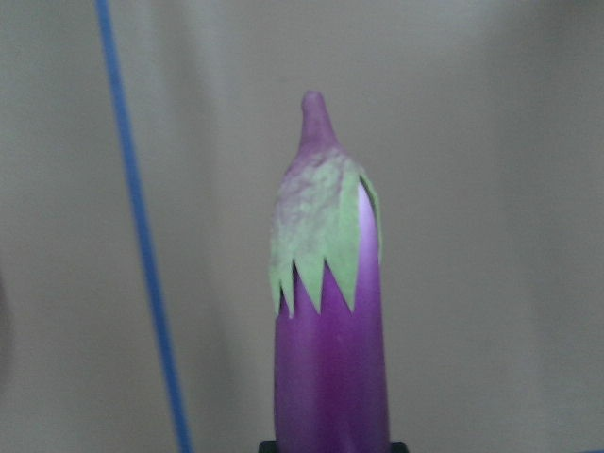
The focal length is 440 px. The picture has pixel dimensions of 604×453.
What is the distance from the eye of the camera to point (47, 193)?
12.22 inches

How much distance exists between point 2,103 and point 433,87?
0.301 meters

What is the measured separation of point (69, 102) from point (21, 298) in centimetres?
14.5

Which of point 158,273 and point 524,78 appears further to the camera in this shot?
point 158,273

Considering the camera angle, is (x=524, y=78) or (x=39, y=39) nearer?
(x=524, y=78)

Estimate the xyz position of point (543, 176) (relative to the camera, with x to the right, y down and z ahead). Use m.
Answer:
(0.150, -0.032, 0.272)

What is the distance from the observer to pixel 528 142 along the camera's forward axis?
0.272 m

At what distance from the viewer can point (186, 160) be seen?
11.56 inches

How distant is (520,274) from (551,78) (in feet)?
0.403

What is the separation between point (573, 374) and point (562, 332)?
2.7cm

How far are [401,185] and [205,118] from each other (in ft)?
0.445

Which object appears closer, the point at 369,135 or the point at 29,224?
the point at 369,135

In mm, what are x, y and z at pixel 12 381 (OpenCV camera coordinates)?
(-214, 113, 322)

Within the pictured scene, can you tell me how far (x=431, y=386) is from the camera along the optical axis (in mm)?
285

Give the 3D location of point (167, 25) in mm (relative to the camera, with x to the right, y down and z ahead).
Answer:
(-91, -137, 295)

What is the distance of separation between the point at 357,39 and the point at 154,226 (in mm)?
183

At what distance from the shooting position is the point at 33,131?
1.029 feet

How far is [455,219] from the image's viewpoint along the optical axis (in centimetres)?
27.8

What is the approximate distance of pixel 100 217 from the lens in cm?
30.5

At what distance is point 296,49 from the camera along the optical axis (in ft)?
0.933

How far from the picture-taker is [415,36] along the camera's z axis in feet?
0.909
